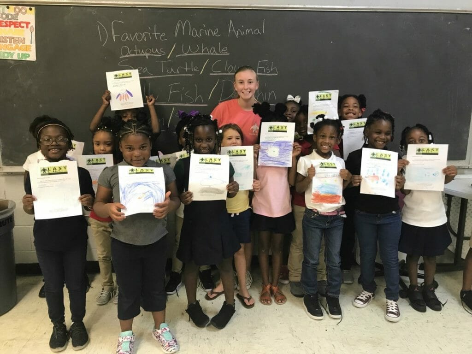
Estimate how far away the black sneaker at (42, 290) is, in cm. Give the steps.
Edge pixels: (43, 283), (43, 298)
True size across the view ~ 11.5 cm
Size in pixels = 298 - 283 = 15 px
Focal length ~ 320 px
Depth = focal length * true size / size in pixels = 320 * 11.5 / 15 = 245.3 cm
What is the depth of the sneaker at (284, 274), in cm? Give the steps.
Edge pixels: (284, 265), (284, 284)
True size across the view ~ 15.9 cm
Size in pixels = 284 - 265 = 19 px
Depth = focal length * true size / size in pixels = 320 * 15.9 / 19 = 267.8 cm
